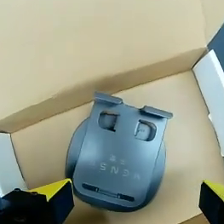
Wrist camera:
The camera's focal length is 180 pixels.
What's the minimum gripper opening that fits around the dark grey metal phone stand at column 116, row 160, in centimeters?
about 8.0 cm
